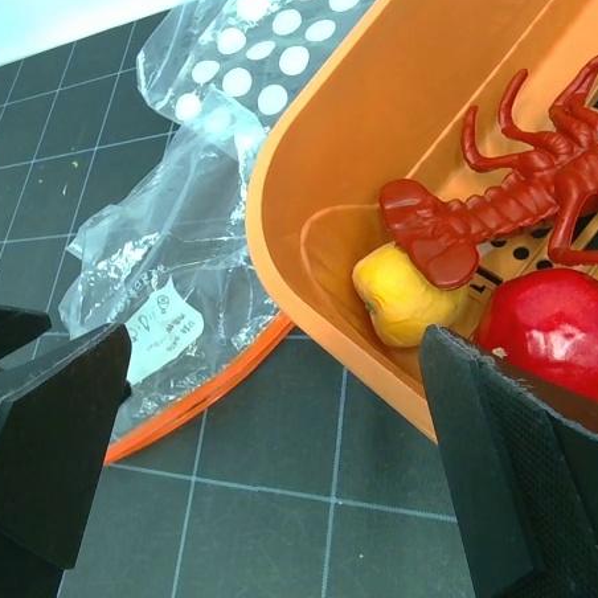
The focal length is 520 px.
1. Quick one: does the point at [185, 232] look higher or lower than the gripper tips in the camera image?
Higher.
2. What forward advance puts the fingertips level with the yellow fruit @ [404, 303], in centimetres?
Approx. 8.6 centimetres.
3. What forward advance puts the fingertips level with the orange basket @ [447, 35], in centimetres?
Approx. 20.2 centimetres.
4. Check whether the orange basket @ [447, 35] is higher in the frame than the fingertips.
Yes.
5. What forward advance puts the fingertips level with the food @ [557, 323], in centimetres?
Approx. 4.9 centimetres.
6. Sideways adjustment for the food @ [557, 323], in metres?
0.124 metres to the right.
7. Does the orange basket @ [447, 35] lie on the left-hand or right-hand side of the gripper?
Right.
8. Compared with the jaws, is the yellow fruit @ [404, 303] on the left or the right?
Right.
